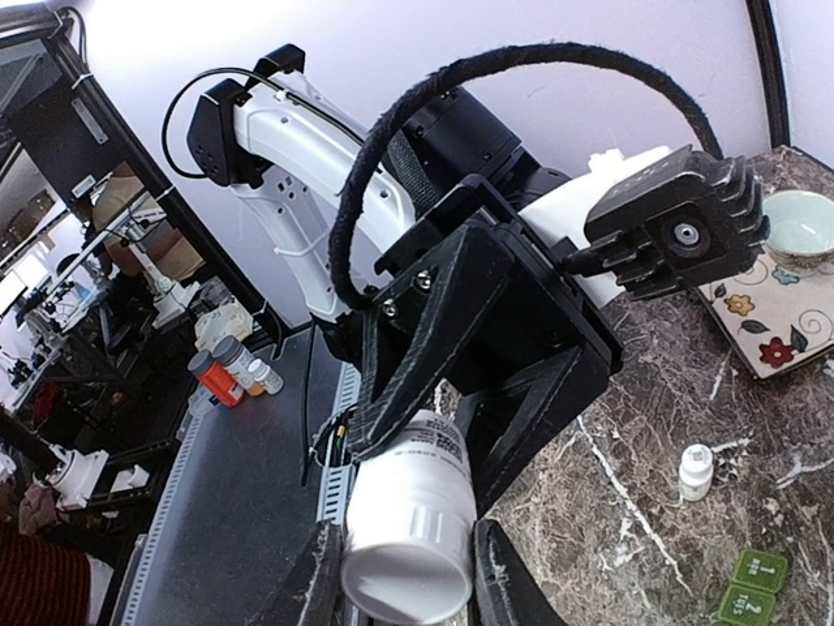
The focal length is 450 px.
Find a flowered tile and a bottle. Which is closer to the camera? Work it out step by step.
Flowered tile: pixel (774, 313), depth ≈ 35.9 cm
Bottle: pixel (230, 352), depth ≈ 69.8 cm
Compare the depths: 35.9 < 69.8
Closer: flowered tile
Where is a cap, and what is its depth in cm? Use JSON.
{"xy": [201, 361], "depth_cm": 71.0}
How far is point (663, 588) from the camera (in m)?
0.263
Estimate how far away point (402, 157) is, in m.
0.243
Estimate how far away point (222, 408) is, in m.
0.778
